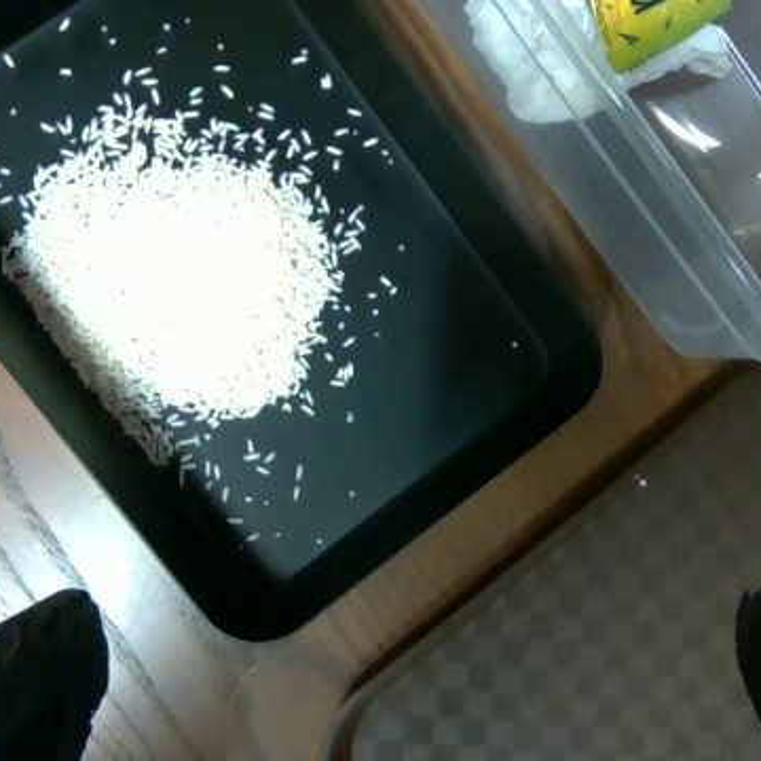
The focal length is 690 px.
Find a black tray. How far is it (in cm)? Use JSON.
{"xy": [476, 351], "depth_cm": 30.8}
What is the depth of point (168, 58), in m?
0.289
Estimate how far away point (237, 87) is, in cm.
29.3
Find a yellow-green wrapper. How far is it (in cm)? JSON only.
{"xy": [650, 32], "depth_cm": 27.3}
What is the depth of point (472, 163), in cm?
29.5
